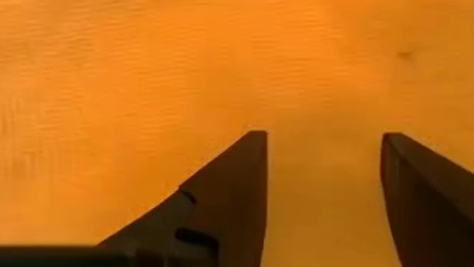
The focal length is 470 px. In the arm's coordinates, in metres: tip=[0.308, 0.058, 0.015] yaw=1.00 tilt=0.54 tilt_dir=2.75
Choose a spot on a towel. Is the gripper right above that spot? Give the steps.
Towel: at (248, 0)
Spot straight below the gripper: (321, 152)
Gap right in the image: about -0.019 m
Gap up in the image: about 0.041 m
Image right, in the arm's axes = (cos(yaw), sin(yaw)) = (cos(1.00), sin(1.00)) = (0.540, 0.841)
Image up, in the arm's axes = (-sin(yaw), cos(yaw)) = (-0.841, 0.540)
Move = gap right * image right + gap up * image up = -0.019 * (0.540, 0.841) + 0.041 * (-0.841, 0.540) = (-0.045, 0.006) m
Goal = tip + move = (0.308, 0.058) + (-0.045, 0.006) = (0.263, 0.064) m
Distance to move = sqrt((-0.045)^2 + 0.006^2) = 0.045 m
Lined up (within 0.02 m)? 0.045 >= 0.02, so no
